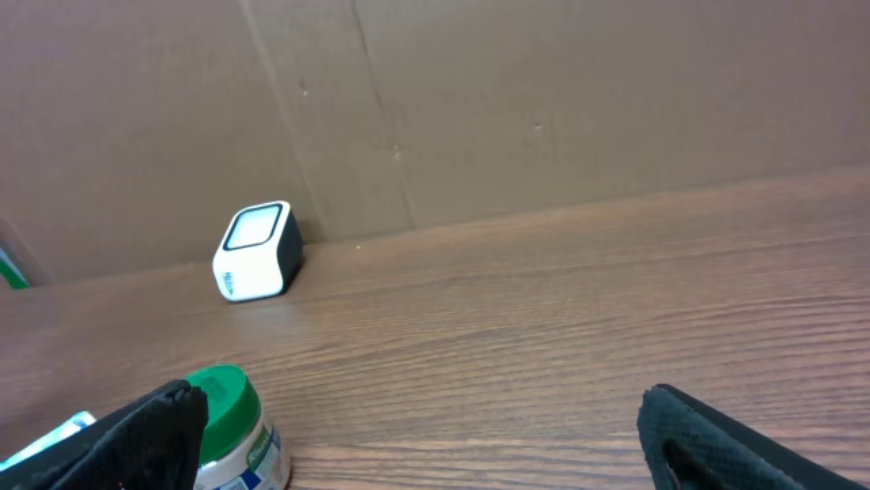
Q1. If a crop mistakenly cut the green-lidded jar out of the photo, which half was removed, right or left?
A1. left

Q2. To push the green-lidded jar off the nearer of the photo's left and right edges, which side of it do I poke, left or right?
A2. right

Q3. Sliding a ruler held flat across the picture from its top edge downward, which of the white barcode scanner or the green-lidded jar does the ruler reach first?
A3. the white barcode scanner

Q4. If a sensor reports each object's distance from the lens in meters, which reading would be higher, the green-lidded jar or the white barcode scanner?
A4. the white barcode scanner

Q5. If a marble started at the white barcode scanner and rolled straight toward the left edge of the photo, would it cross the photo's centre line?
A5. no

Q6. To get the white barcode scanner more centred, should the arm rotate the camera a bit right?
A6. no

